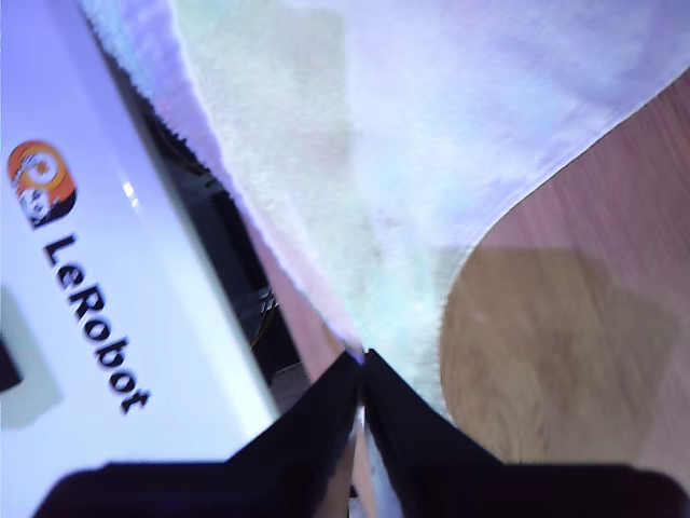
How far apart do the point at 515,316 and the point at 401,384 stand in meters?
0.20

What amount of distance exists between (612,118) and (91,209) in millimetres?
298

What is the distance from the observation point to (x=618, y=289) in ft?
0.94

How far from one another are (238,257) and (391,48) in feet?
0.48

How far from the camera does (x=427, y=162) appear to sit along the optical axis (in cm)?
27.3

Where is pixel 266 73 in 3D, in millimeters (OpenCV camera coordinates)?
(-46, -101, 264)

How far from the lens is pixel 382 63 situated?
0.27 meters

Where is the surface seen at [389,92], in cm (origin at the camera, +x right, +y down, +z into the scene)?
(2.0, -9.3, 26.8)

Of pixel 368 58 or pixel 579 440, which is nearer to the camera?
pixel 368 58

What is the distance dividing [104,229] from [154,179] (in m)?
0.04

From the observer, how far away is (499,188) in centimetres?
27.8

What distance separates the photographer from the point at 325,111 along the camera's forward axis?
267 mm

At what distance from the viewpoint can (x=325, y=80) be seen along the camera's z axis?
265 millimetres

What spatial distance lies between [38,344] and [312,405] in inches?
10.04

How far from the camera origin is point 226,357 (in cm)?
29.3

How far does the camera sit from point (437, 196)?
276 mm

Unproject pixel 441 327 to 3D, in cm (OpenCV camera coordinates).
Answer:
(5.3, 3.9, 29.2)

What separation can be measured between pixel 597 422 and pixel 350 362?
242 millimetres

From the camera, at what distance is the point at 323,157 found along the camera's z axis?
270mm

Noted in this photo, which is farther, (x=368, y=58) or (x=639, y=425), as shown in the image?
(x=639, y=425)
